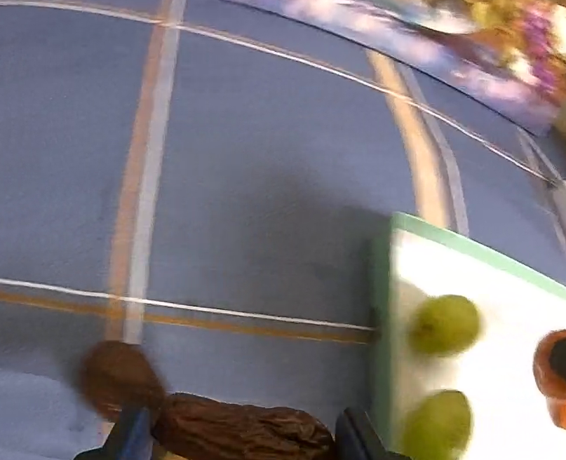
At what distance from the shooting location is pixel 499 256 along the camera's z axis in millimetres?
285

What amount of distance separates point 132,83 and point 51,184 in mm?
92

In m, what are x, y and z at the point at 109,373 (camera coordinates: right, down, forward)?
(-0.064, 0.052, 0.144)

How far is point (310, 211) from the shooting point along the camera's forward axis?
10.22 inches

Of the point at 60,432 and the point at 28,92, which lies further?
the point at 28,92

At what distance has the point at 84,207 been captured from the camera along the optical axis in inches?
7.88

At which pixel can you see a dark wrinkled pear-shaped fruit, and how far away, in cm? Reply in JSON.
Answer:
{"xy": [257, 455], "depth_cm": 9.7}

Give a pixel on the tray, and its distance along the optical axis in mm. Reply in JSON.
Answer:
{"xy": [513, 290], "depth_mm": 317}

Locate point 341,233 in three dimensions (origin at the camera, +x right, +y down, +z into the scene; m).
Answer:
(0.036, 0.002, 0.262)

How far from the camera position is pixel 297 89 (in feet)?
1.033

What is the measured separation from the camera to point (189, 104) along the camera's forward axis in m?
0.262

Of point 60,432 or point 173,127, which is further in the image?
point 173,127

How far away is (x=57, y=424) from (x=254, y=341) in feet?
0.331

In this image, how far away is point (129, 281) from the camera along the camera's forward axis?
0.192 metres

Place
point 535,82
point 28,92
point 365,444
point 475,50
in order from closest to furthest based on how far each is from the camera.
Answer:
point 365,444, point 28,92, point 475,50, point 535,82

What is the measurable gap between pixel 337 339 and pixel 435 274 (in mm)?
97

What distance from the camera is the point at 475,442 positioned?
0.757 feet

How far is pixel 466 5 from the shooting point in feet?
1.230

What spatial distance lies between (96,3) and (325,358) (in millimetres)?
307
